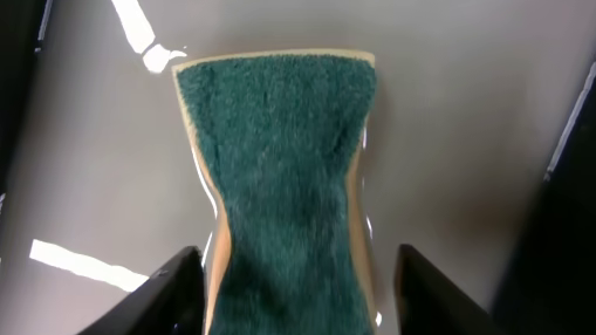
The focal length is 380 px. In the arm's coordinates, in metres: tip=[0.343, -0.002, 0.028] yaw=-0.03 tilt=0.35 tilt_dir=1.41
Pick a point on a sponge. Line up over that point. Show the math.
Sponge: pixel (274, 106)
Where the gripper would land: (295, 252)
Gap right in the picture: about -0.005 m
Gap up in the picture: about 0.040 m
Picture right, in the arm's axes = (cos(yaw), sin(yaw)) = (cos(-0.03), sin(-0.03)) = (1.000, -0.030)
Picture up, in the arm's axes = (-sin(yaw), cos(yaw)) = (0.030, 1.000)
Move = gap right * picture right + gap up * picture up = -0.005 * (1.000, -0.030) + 0.040 * (0.030, 1.000) = (-0.004, 0.040) m
New position = tip + move = (0.343, -0.002) + (-0.004, 0.040) = (0.339, 0.038) m
Length of the move = sqrt((-0.004)^2 + 0.040^2) = 0.040 m
Lined up before moving (within 0.02 m)? 0.040 >= 0.02, so no
